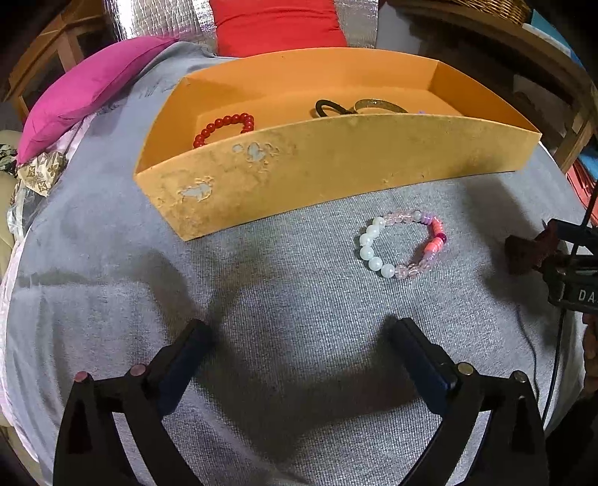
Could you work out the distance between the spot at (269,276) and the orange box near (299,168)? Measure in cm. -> 6.0 cm
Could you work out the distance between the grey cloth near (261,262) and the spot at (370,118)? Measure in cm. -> 9.8 cm
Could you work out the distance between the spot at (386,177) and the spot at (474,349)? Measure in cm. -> 12.0 cm
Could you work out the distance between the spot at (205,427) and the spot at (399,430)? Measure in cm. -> 9.8 cm
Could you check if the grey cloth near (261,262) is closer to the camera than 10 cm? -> Nope
